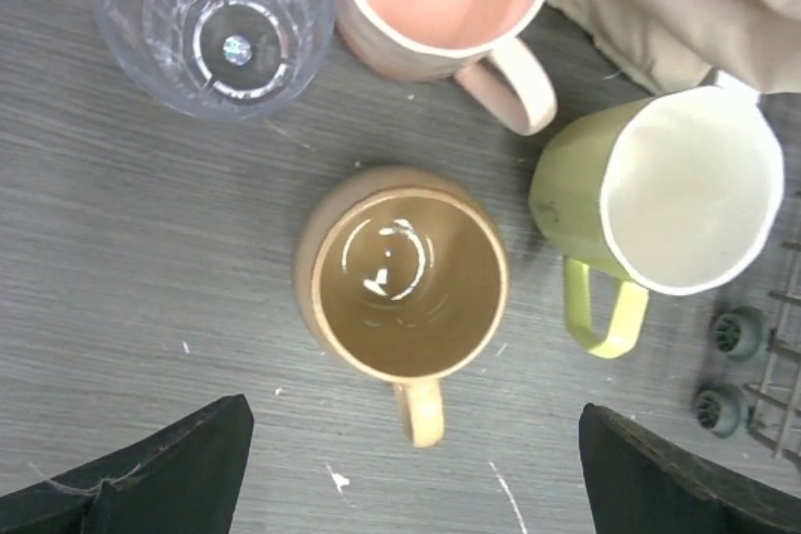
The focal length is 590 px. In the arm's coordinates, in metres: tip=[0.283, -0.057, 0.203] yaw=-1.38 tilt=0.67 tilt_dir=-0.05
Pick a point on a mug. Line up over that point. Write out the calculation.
Mug: at (400, 266)
Going straight down, the gripper lands at: (358, 303)
Gap right in the image ≈ 0.025 m
Gap up in the image ≈ 0.018 m
Image right, in the arm's axes = (cos(yaw), sin(yaw)) = (cos(-1.38), sin(-1.38)) = (0.190, -0.982)
Image up, in the arm's axes = (-sin(yaw), cos(yaw)) = (0.982, 0.190)
Move = gap right × image right + gap up × image up = 0.025 × (0.190, -0.982) + 0.018 × (0.982, 0.190) = (0.022, -0.021) m
New position = tip + move = (0.283, -0.057) + (0.022, -0.021) = (0.305, -0.078) m
Distance to move = √(0.022² + (-0.021)²) = 0.030 m
Lined up before moving (within 0.02 m)? 0.030 ≥ 0.02, so no
